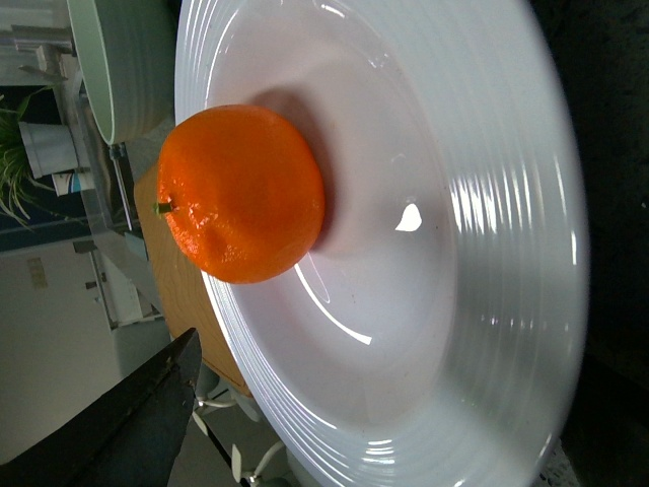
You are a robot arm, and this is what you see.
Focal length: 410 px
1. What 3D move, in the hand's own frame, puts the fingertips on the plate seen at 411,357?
2.0 cm right, then 2.8 cm down, then 2.2 cm forward
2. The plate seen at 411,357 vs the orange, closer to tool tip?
the plate
